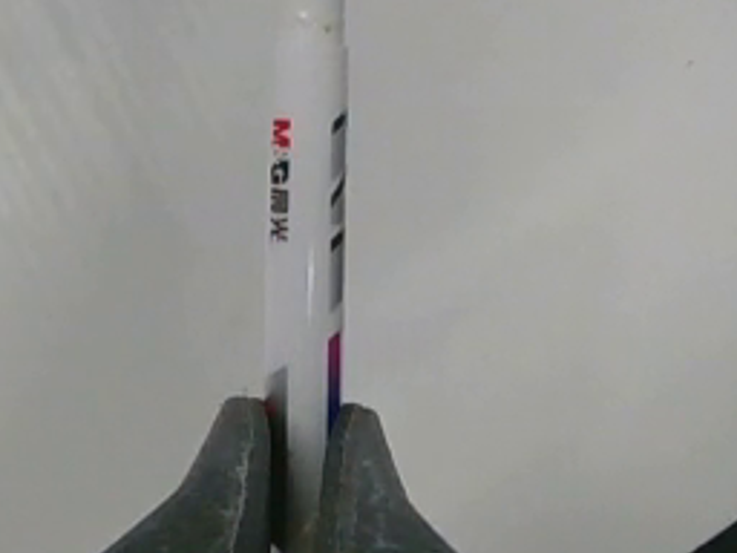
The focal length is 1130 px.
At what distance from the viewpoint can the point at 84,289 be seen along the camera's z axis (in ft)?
0.875

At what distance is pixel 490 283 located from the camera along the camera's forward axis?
0.294m

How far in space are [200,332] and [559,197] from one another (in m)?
0.103

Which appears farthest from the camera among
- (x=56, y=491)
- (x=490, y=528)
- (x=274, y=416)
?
(x=490, y=528)

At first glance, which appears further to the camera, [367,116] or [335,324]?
[367,116]

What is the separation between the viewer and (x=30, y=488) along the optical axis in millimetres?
256

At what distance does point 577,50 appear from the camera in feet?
1.025

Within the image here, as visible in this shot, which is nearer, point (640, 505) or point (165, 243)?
point (165, 243)

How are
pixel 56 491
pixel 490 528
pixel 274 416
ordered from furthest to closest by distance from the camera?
pixel 490 528, pixel 56 491, pixel 274 416

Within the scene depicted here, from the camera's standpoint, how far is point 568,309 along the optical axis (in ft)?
0.979

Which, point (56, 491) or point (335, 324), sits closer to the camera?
point (335, 324)

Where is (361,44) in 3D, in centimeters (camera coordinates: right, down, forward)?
(-0.2, -6.0, 29.5)

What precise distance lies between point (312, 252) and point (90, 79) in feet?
0.515

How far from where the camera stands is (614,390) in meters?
0.298

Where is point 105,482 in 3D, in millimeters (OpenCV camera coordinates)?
(-61, 48, 260)

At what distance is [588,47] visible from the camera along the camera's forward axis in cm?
31.3

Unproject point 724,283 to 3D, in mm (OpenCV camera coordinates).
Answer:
(98, 2, 312)

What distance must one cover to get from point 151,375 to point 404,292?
0.067m

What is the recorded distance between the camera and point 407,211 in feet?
0.955

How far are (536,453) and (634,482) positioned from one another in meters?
0.028

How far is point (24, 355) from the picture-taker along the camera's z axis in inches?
10.25

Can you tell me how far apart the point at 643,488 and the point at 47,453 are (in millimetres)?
151

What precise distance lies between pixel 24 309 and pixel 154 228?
36 millimetres
